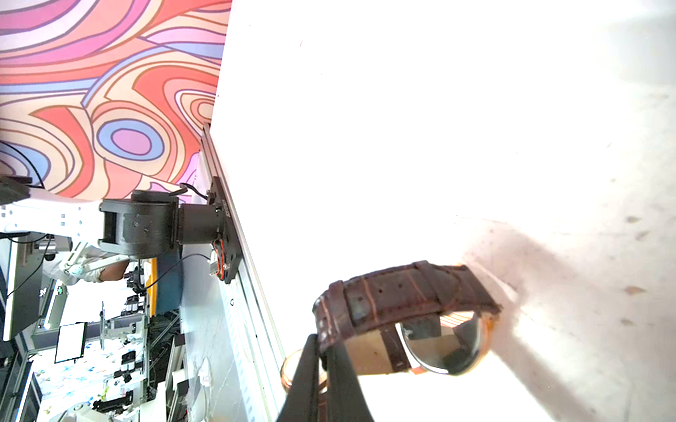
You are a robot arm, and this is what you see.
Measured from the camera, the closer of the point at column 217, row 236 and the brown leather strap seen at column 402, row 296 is the brown leather strap seen at column 402, row 296.
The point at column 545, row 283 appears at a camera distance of 0.088 metres.
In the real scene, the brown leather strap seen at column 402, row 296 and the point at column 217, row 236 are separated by 0.379 metres, point to point.
